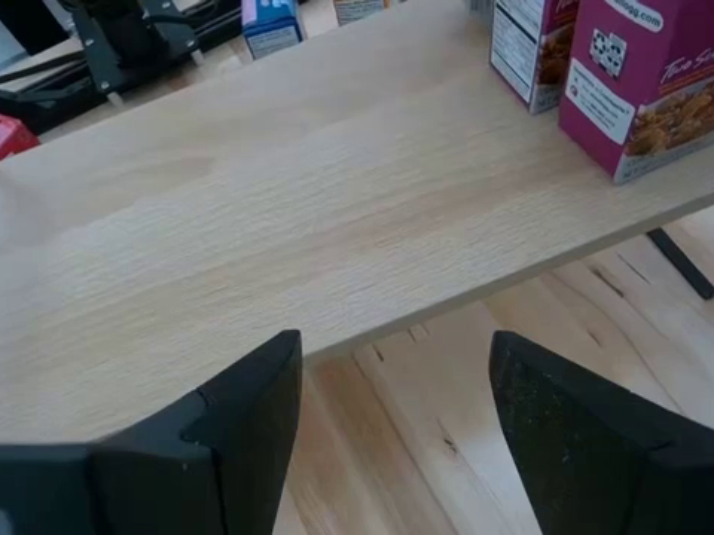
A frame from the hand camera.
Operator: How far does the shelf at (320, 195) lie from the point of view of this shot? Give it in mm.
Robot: Close to 225 millimetres.
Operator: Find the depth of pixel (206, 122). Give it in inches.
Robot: Depth: 10.6 inches.
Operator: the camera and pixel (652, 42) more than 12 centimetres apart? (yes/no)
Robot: Yes.
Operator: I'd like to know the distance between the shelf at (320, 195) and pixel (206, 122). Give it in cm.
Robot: Looks like 9.5 centimetres.
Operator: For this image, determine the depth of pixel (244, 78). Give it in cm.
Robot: Looks like 28.6 centimetres.
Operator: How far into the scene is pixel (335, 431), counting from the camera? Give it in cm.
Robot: The camera is 31.9 centimetres from pixel (335, 431).
